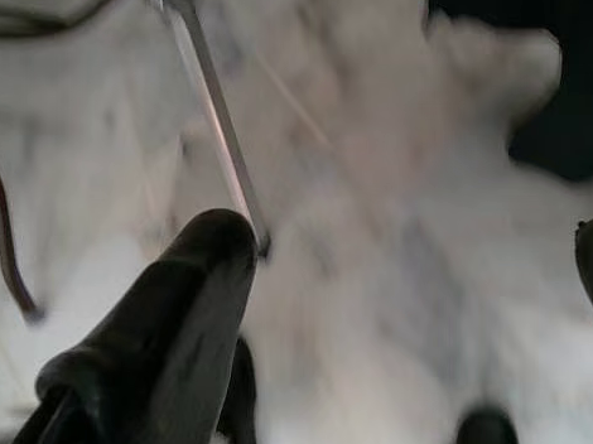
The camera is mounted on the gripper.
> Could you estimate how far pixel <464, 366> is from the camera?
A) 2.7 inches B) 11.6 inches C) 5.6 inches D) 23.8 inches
D) 23.8 inches
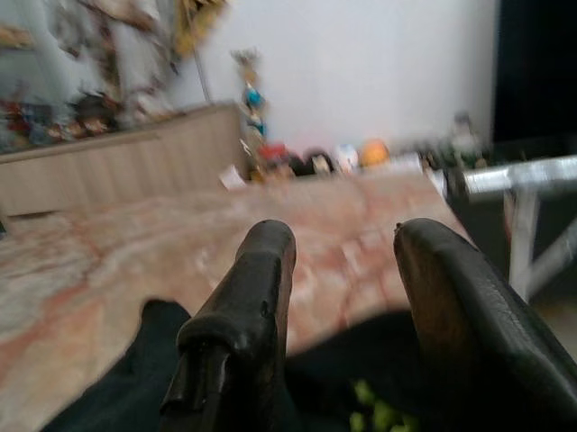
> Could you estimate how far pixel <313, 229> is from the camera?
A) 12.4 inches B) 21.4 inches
B) 21.4 inches
